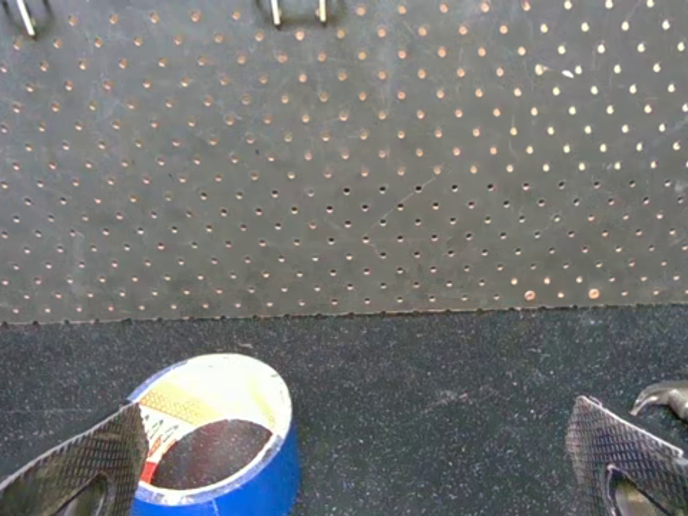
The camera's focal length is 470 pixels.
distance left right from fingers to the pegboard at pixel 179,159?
Left 131 mm
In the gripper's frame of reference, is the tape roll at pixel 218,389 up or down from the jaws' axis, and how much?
Down 128 mm
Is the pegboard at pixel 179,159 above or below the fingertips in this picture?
Above
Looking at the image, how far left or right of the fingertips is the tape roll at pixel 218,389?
Left 87 mm
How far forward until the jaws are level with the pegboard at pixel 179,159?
~251 mm
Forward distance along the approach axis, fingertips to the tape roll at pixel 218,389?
~139 mm
